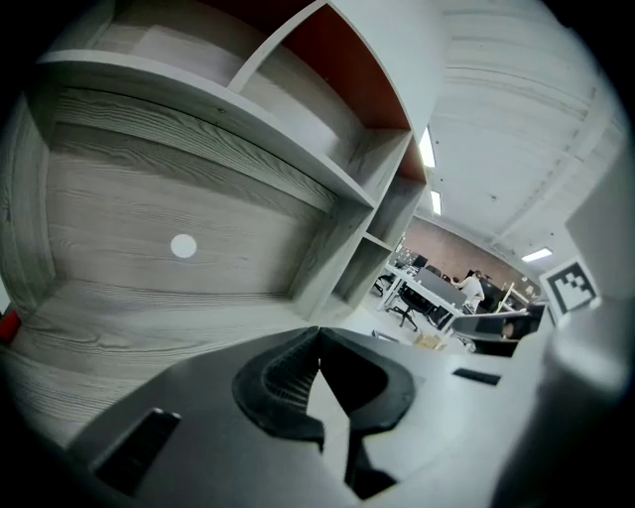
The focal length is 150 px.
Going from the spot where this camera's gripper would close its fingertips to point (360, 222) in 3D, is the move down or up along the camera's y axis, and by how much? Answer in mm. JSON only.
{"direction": "up", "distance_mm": 125}

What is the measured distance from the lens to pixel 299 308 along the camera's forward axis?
1.357 ft

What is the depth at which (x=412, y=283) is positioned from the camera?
2060 millimetres

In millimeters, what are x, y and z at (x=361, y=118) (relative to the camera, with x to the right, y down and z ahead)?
(113, -336, 284)

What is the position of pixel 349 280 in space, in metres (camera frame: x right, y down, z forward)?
(0.139, 0.101, 0.597)

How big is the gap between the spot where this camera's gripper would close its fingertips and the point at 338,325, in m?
0.354

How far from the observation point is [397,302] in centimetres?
303.6

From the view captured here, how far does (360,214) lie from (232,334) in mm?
361

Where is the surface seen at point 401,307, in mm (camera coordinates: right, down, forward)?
(1830, 1102, 2860)

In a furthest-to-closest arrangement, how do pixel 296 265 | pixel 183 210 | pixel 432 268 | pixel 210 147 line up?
pixel 432 268, pixel 296 265, pixel 183 210, pixel 210 147

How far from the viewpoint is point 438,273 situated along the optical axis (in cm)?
215.3

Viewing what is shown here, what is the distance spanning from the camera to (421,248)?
14.012 feet

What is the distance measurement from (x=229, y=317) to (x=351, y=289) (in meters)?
0.448

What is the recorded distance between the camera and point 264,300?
383 mm

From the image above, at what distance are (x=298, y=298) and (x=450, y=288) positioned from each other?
7.879 feet

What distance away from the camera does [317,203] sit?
13.88 inches

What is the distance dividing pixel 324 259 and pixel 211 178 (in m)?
0.294

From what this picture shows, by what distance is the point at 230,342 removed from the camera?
0.230 m

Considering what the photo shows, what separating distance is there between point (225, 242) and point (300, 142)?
230 millimetres

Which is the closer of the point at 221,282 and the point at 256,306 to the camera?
the point at 221,282

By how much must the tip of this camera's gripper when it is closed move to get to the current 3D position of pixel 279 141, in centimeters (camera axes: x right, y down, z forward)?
(-5.4, -19.8, 5.1)

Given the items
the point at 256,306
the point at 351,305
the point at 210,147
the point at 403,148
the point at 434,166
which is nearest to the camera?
the point at 210,147

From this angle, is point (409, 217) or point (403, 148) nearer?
point (403, 148)

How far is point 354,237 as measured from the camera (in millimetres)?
323

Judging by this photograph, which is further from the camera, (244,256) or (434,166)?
(434,166)

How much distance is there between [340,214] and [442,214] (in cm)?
519.8

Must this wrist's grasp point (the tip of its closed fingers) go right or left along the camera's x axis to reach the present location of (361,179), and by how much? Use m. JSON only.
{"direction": "right", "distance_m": 0.101}
